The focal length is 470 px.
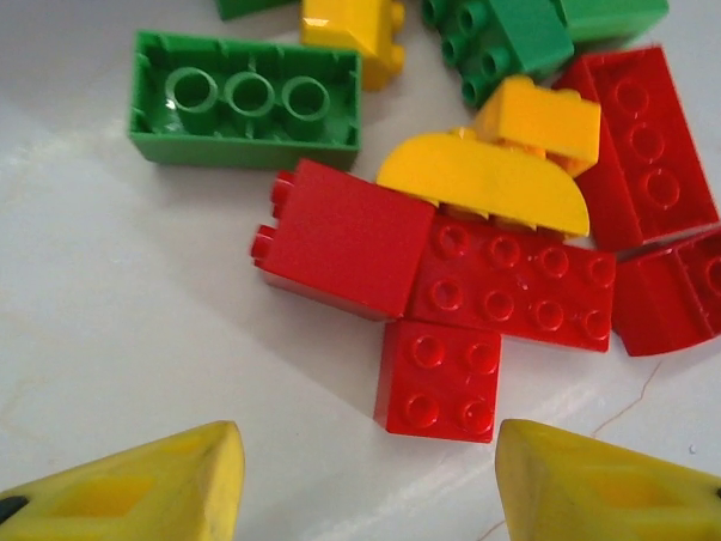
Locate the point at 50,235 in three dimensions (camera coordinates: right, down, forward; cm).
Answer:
(-9.3, -1.1, 14.0)

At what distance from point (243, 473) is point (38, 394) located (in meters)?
0.079

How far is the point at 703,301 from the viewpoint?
0.151 metres

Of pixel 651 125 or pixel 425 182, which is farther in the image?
pixel 651 125

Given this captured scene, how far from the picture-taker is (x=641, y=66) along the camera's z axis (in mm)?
158

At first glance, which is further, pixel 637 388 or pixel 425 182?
pixel 637 388

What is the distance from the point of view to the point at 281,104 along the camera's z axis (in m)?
0.138

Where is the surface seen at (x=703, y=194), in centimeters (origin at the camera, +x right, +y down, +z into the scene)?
(11.4, -2.5, 15.4)

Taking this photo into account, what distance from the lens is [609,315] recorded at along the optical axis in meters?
0.144

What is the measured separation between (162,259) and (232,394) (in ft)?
0.153

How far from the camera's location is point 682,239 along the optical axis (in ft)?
0.505

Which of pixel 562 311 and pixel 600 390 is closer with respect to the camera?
pixel 562 311

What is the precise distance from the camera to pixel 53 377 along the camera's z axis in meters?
0.135

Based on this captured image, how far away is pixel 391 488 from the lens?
5.75 inches

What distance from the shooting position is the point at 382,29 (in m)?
0.146

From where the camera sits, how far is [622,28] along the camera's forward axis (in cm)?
15.2

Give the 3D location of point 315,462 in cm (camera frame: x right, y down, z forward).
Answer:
(-1.4, 5.9, 14.3)

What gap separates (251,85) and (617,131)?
0.119 m

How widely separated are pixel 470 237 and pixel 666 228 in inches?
2.69

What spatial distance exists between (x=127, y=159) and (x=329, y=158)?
64 millimetres

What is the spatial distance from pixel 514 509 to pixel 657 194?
0.397ft
